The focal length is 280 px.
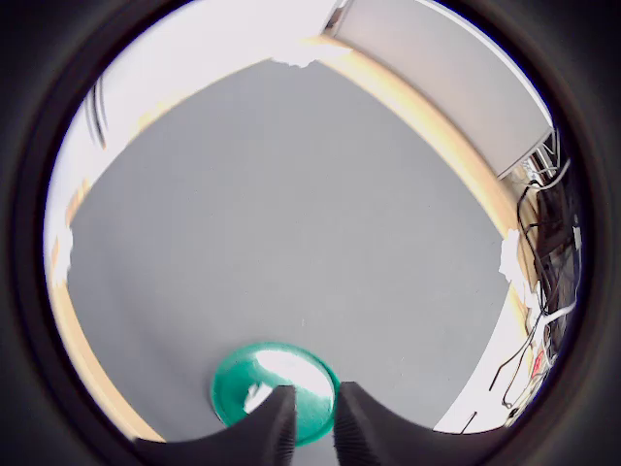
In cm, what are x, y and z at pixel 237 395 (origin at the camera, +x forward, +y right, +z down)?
(14.0, -4.9, 10.0)

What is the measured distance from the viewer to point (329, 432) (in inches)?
5.60

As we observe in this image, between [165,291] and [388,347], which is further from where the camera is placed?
[388,347]

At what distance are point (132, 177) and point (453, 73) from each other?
0.368 metres

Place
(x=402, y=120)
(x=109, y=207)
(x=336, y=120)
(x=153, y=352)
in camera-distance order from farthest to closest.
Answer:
(x=402, y=120)
(x=336, y=120)
(x=109, y=207)
(x=153, y=352)

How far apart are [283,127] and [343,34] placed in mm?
245

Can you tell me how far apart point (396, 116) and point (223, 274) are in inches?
8.94

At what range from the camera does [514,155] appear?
22.2cm

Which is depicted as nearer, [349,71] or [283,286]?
[283,286]

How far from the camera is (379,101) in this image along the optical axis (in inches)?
9.94

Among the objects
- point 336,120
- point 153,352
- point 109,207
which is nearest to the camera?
point 153,352

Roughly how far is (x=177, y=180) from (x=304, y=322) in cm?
13.9

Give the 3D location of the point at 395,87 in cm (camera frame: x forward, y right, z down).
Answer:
(27.2, 10.3, -19.2)

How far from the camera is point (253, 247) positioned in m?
0.177

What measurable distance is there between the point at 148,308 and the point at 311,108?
0.710ft

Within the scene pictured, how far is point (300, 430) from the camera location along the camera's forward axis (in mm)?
139

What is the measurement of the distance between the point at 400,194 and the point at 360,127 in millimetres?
73

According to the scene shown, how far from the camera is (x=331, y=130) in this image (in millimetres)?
221

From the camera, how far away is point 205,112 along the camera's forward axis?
202 millimetres

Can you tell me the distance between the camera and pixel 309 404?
148 mm

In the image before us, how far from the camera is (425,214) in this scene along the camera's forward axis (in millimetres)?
216

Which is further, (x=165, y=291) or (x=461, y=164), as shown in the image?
(x=461, y=164)

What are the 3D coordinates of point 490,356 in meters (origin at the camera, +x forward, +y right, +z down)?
(0.188, 0.186, 0.122)
